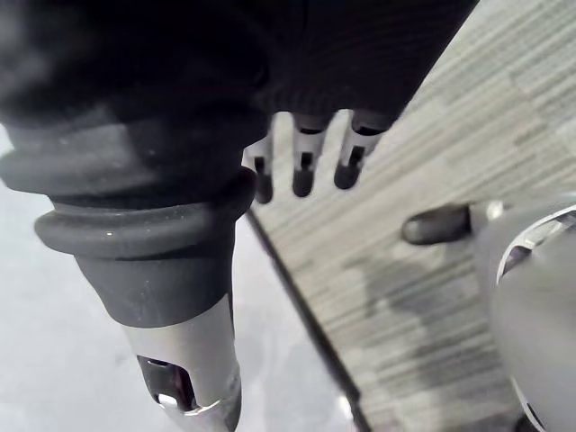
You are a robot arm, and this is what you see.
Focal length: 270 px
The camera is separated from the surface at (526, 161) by 47.6 cm.
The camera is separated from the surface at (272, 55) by 4.9 cm.
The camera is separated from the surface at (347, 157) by 13.6 cm.
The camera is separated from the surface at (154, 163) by 4.4 cm.
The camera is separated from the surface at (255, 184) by 6.5 cm.
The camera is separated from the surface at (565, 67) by 45.2 cm.
